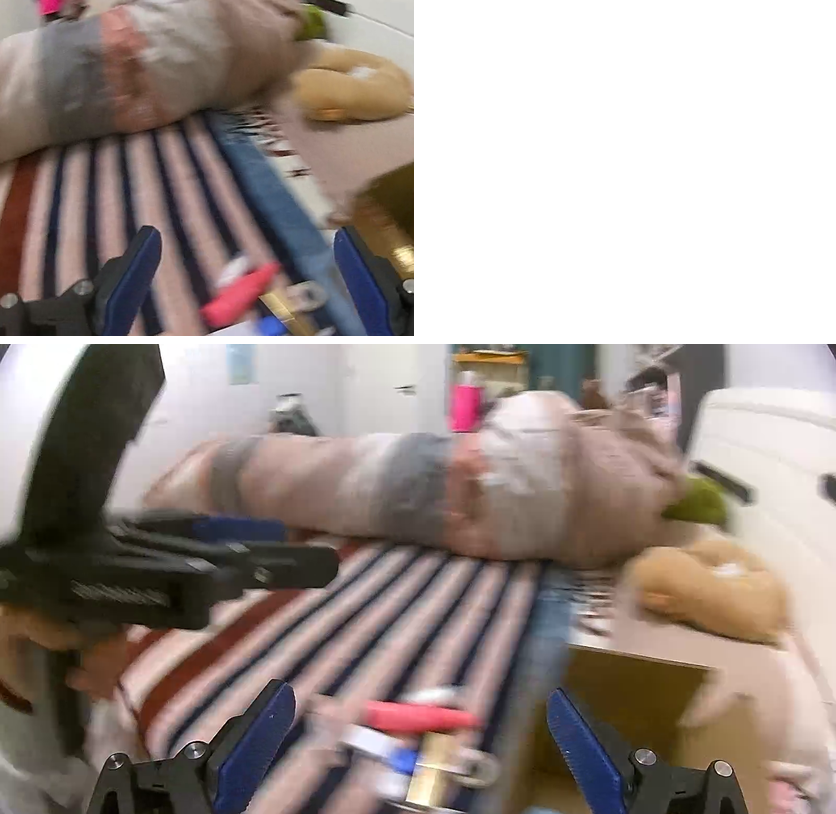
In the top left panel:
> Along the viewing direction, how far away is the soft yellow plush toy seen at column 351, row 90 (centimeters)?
Around 50.4 cm.
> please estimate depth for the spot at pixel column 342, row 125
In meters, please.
It's roughly 0.527 m from the lens.
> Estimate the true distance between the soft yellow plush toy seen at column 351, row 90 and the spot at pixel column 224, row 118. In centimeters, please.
Somewhere around 31.7 cm.
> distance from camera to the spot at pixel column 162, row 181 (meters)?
That's 0.520 m.
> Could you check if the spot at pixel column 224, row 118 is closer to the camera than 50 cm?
no
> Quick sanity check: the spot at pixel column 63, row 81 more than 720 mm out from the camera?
no
